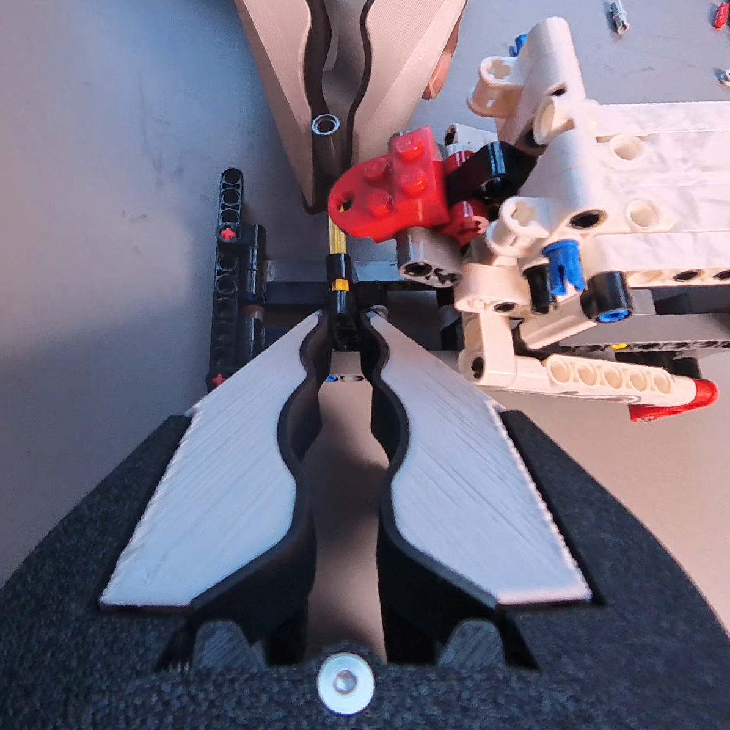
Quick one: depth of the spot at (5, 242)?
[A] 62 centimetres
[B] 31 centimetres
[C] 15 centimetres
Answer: C
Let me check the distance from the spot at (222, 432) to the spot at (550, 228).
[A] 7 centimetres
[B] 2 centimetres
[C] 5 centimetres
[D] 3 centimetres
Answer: A
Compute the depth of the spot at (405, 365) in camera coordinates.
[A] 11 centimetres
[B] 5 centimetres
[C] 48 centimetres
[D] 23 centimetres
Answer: A
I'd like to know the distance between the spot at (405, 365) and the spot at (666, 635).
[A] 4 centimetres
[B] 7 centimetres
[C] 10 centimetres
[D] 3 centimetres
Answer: B
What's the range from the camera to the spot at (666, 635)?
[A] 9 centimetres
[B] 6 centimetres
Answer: B
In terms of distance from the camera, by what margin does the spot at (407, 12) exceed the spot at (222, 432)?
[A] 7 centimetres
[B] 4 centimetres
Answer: B
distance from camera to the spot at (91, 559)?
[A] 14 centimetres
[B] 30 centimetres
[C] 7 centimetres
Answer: C
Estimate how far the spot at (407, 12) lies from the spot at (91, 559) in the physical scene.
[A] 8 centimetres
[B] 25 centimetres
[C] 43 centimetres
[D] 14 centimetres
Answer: D
